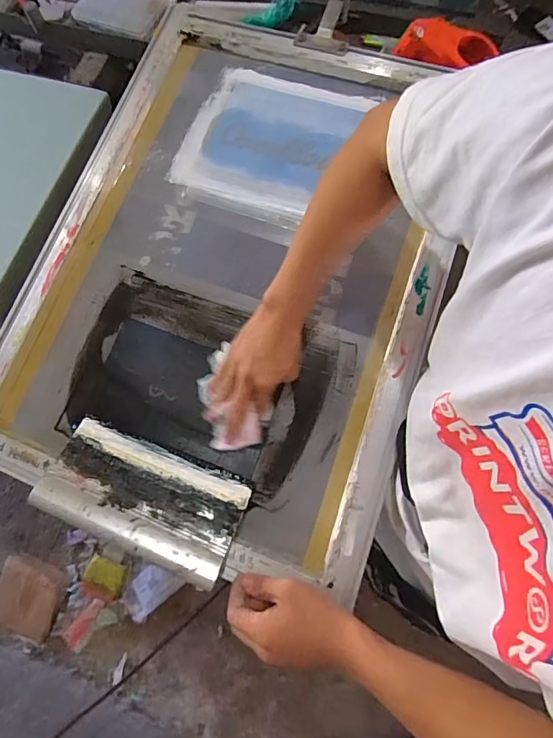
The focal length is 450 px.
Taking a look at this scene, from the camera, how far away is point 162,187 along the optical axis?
2.090 ft

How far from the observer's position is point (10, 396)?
0.58 metres

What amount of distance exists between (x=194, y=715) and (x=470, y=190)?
1.47 metres

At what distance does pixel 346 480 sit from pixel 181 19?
72.6cm

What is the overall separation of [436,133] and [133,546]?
49.3 cm

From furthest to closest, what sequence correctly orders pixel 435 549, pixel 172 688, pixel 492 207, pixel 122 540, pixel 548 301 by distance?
pixel 172 688 > pixel 122 540 > pixel 435 549 > pixel 492 207 > pixel 548 301

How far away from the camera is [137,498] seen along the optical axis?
1.753 ft

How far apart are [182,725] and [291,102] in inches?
58.43

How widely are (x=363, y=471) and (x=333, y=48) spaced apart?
0.60 m

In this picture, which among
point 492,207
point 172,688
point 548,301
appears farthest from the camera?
point 172,688

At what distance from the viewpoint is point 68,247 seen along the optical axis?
597 millimetres

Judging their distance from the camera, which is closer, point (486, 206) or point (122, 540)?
point (486, 206)

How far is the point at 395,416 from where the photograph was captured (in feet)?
1.79

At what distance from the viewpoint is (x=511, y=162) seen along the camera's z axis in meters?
0.25

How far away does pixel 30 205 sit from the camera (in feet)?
2.38

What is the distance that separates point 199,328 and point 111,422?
16.5 cm

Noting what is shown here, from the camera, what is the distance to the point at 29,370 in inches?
23.07

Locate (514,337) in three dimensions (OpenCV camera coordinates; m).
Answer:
(0.143, -0.023, 0.280)

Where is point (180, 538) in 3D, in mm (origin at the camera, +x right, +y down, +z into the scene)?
(-109, 179, 520)

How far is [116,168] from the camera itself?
61.4 centimetres

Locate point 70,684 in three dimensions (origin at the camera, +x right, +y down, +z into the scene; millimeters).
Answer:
(-559, 819, 1307)

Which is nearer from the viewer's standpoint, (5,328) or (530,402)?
(530,402)
